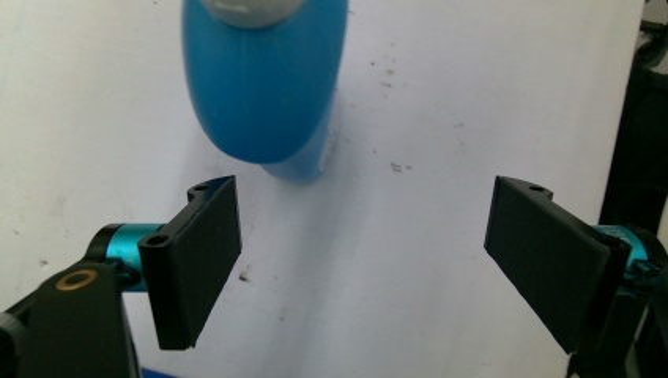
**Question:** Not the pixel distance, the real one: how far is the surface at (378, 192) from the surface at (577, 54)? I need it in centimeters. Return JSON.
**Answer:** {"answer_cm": 19.2}

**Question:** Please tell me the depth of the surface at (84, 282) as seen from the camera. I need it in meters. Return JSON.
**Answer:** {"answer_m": 0.063}

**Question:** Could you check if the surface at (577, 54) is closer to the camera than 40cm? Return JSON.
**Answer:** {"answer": true}

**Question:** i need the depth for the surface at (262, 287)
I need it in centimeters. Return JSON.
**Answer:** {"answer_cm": 26.5}

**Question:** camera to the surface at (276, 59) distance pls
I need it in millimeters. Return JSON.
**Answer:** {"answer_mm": 97}

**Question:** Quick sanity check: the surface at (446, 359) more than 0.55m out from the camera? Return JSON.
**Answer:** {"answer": false}

